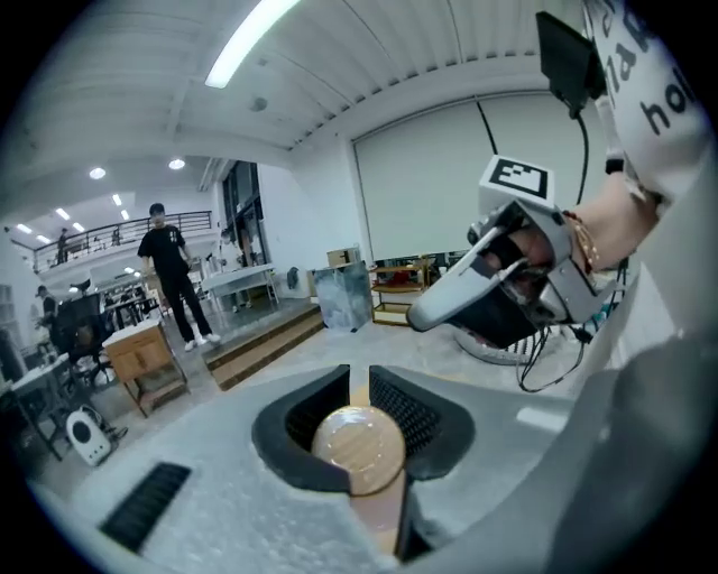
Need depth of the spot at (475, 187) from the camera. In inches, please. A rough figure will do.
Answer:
62 inches
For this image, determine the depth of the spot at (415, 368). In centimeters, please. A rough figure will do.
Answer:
122 centimeters
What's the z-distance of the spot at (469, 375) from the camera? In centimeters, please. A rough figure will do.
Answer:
100 centimeters
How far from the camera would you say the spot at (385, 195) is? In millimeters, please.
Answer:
2142 millimeters
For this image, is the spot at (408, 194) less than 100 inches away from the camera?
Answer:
yep
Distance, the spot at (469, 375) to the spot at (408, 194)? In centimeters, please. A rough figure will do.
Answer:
204 centimeters
